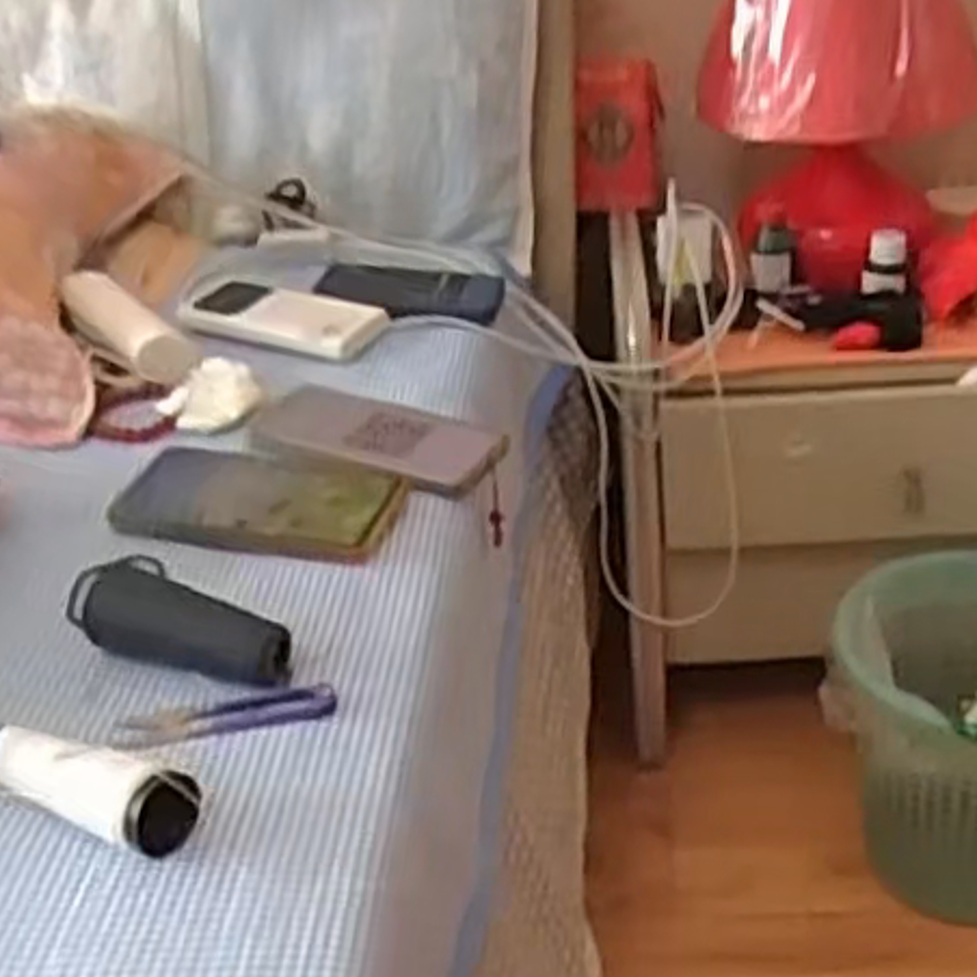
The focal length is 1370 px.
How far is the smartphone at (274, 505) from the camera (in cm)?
81.6
